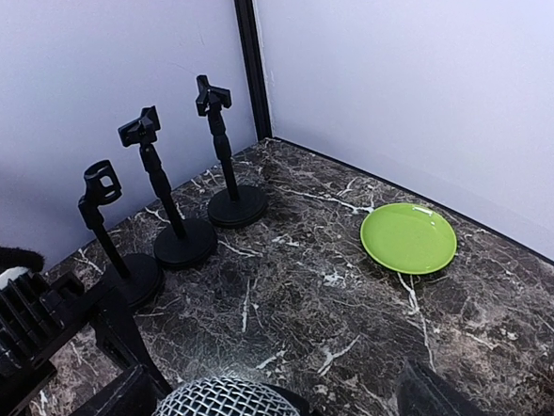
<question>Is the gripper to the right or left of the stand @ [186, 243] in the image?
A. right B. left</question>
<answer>A</answer>
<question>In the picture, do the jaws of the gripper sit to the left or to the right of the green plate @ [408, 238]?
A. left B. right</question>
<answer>A</answer>
